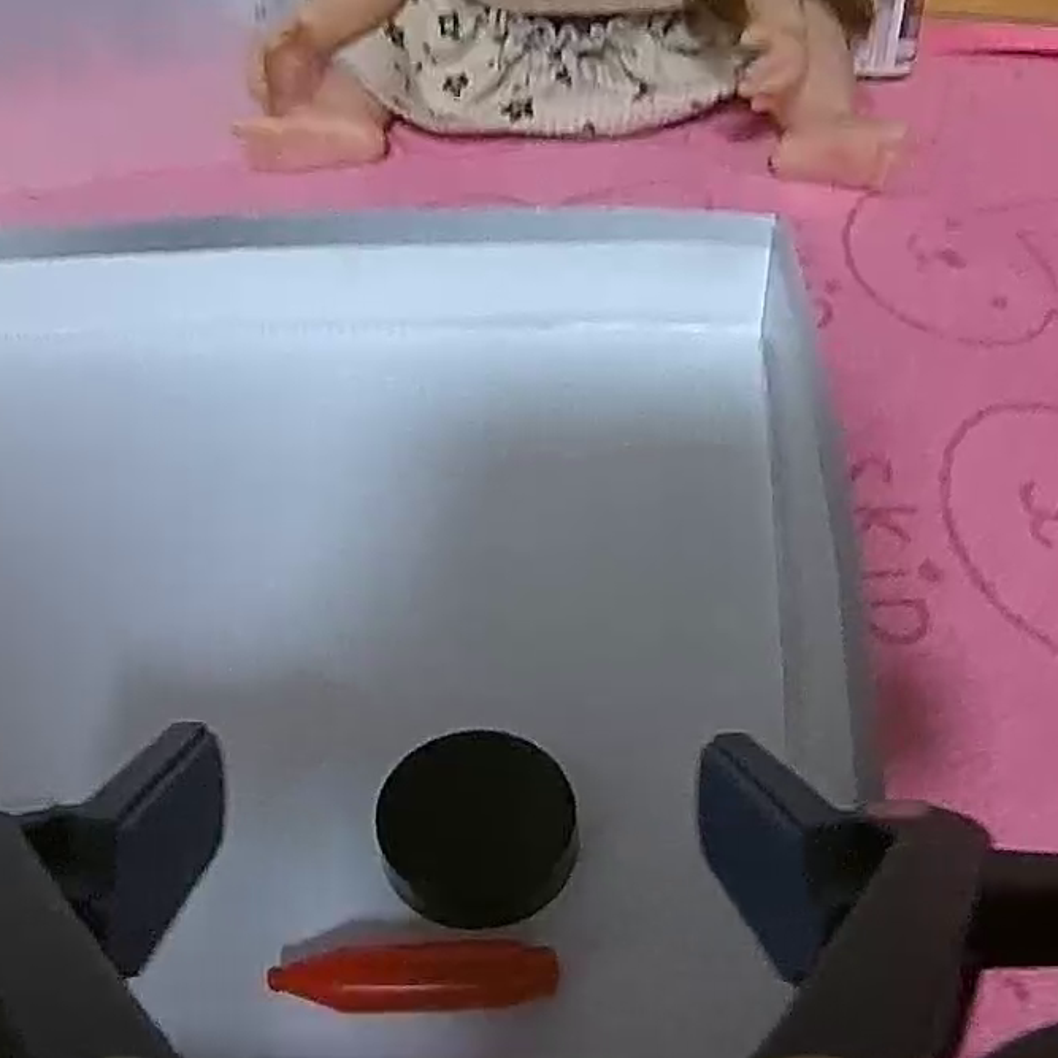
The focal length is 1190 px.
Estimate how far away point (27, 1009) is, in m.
0.062
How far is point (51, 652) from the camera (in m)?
0.237
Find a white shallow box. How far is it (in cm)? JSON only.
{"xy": [348, 489], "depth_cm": 26.4}
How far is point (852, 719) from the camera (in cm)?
17.6
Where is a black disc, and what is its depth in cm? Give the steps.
Pixel: (481, 803)
Endpoints: (378, 833), (575, 825)
Span in pixels = √((575 − 378)² + (833 − 825)²) = 197 px
Physical span ≈ 3.3 cm
Depth = focal length × physical span / span in pixels = 1190 × 3.3 / 197 = 19.9 cm
